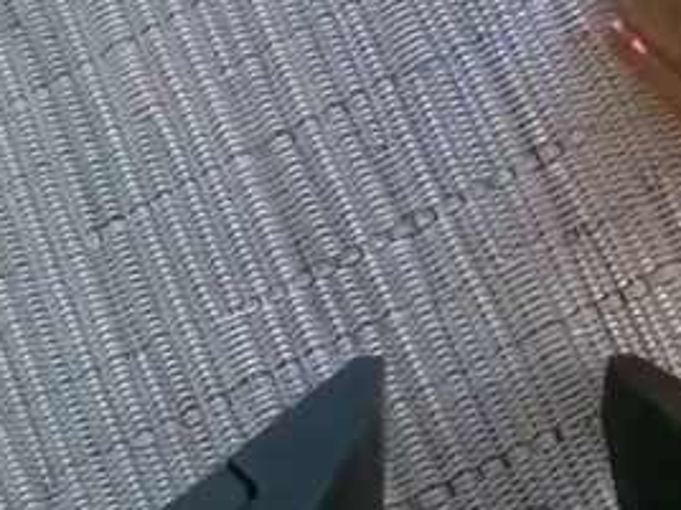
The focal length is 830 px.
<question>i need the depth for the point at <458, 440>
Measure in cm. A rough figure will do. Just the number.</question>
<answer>11</answer>
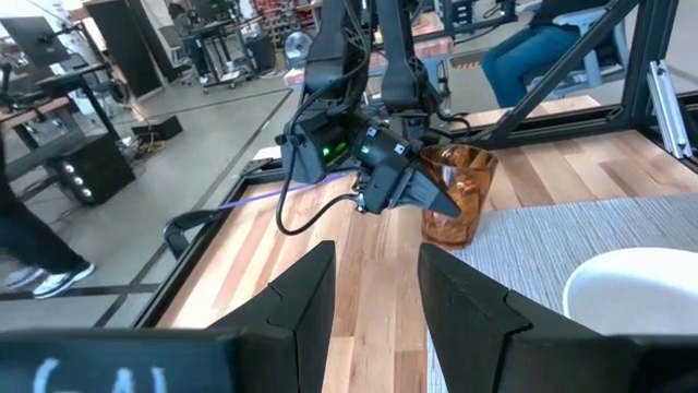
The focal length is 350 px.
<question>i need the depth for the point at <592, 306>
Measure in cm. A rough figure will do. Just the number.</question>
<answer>31</answer>
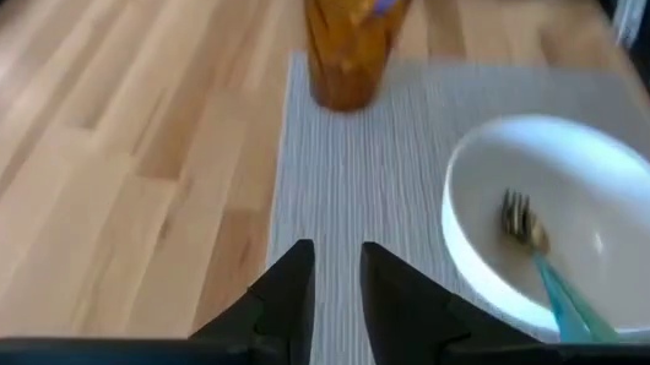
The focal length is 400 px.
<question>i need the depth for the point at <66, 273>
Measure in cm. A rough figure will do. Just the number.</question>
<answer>29</answer>
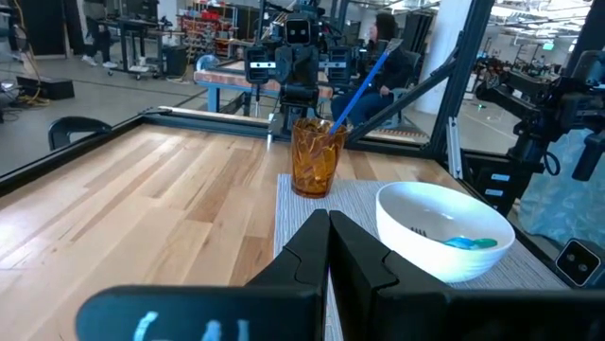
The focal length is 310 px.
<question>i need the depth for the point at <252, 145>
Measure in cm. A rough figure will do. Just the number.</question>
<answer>74</answer>
